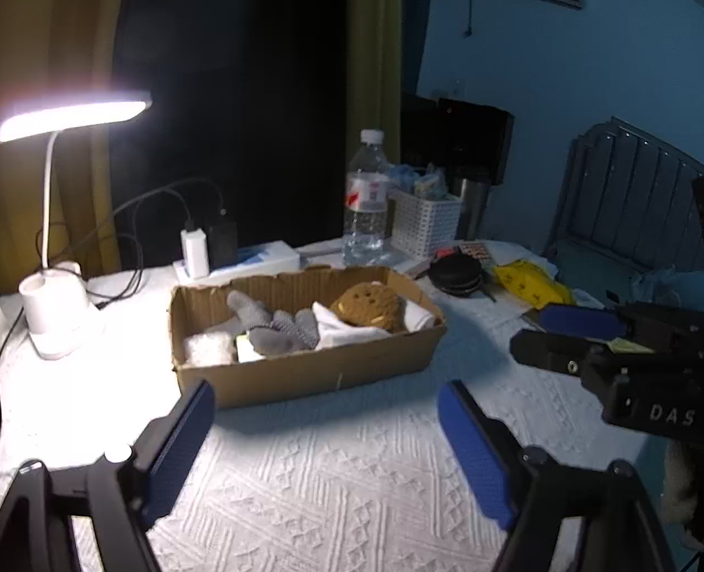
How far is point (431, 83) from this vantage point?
1.883 meters

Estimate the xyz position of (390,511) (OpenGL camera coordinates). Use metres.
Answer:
(0.033, -0.169, -0.215)

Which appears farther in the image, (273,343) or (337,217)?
(337,217)

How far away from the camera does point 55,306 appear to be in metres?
0.292

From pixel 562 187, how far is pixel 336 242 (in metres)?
1.872

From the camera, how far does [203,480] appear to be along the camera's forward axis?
0.213 m

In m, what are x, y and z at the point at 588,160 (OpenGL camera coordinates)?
(1.460, 0.765, -1.608)

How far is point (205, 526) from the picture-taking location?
179 mm

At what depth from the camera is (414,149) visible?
1.700 meters

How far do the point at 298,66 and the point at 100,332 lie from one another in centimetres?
93.1

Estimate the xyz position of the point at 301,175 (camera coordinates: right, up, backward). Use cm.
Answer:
(-15.8, 35.7, -105.4)

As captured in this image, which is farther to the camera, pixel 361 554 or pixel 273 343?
pixel 273 343

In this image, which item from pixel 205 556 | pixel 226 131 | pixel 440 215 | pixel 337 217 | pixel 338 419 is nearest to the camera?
pixel 205 556

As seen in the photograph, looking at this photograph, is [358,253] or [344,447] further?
[358,253]

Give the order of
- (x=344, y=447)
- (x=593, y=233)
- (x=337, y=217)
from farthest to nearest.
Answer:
(x=593, y=233) > (x=337, y=217) > (x=344, y=447)

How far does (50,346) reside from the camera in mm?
275

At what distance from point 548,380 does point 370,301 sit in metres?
0.247

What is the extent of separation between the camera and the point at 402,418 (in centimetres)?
30.0

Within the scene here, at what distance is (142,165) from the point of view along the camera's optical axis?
66.3 cm

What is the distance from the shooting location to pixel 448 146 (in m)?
1.798

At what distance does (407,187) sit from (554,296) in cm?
31.3

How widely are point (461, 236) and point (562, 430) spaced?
18.34 inches

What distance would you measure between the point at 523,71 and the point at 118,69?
2.121 meters
